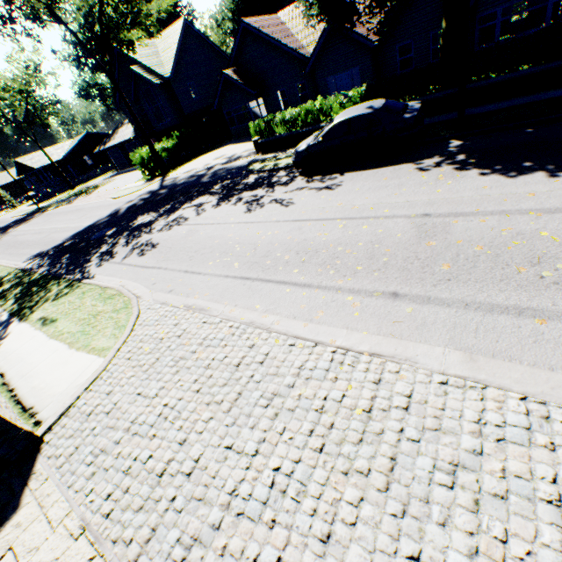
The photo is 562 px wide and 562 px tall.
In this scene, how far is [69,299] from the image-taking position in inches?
351

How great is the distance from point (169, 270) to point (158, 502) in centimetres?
616

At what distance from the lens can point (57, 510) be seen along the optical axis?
3637 millimetres

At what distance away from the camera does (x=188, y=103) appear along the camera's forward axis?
102 ft

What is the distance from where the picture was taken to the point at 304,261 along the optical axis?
6.36 meters

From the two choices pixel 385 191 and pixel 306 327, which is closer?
pixel 306 327

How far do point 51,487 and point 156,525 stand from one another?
202cm

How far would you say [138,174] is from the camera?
32000mm

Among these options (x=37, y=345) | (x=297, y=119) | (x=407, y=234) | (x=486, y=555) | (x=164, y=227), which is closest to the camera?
(x=486, y=555)

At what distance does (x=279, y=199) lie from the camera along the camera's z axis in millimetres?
10125

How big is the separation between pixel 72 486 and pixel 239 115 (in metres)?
32.3

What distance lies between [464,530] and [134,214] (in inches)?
699

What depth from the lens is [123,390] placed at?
491 centimetres

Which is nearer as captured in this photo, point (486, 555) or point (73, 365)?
point (486, 555)

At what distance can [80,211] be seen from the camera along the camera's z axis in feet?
78.1

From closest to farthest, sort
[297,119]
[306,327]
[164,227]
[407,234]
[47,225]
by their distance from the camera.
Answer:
[306,327]
[407,234]
[164,227]
[297,119]
[47,225]

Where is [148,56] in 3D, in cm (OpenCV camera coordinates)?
(-1401, -2378, 2978)

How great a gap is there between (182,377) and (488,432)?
417 cm

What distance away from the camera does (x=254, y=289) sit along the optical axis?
20.0 feet

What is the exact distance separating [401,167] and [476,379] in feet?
24.8

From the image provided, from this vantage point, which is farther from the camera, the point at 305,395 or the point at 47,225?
the point at 47,225

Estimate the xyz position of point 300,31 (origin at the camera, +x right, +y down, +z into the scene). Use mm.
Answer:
(1611, -20365, 22906)

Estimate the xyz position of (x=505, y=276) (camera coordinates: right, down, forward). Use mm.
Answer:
(3381, -73, 4234)
